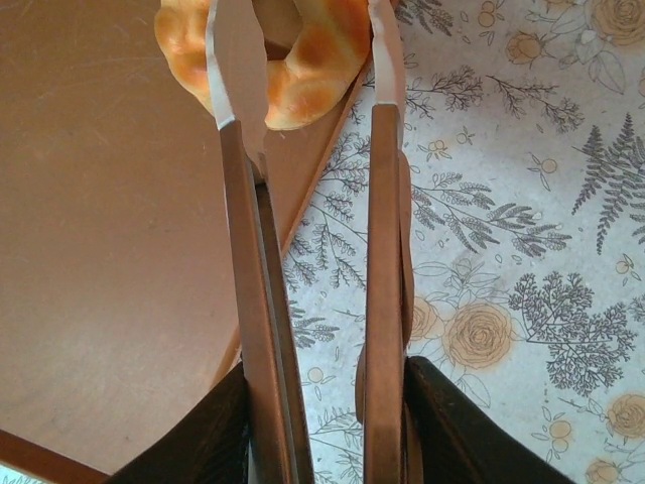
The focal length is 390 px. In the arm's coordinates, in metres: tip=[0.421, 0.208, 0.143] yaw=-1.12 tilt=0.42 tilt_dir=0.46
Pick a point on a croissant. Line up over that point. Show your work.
Croissant: pixel (328, 54)
Where the gripper would land: (330, 289)
Offset right in the image ≈ 0.001 m
Offset up in the image ≈ 0.119 m
Image right, in the arm's axes = (cos(yaw), sin(yaw)) = (cos(-1.12), sin(-1.12)) = (0.436, -0.900)
Image up, in the arm's axes = (-sin(yaw), cos(yaw)) = (0.900, 0.436)
Move = offset right * image right + offset up * image up = 0.001 * (0.436, -0.900) + 0.119 * (0.900, 0.436) = (0.108, 0.051) m
Target = tip + move = (0.421, 0.208) + (0.108, 0.051) = (0.529, 0.259) m
Distance to move = sqrt(0.108^2 + 0.051^2) = 0.119 m
Already lined up (within 0.02 m)? 0.119 >= 0.02, so no
